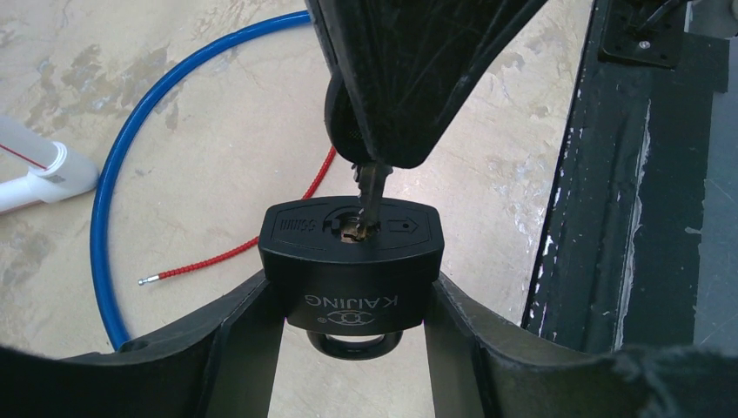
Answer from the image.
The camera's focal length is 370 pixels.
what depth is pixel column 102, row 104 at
approx. 15.5 inches
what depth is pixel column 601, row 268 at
approx. 11.5 inches
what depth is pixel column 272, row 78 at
approx. 15.3 inches
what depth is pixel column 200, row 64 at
approx. 16.0 inches
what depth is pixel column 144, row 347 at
approx. 2.8 inches
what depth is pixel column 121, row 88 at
approx. 15.8 inches
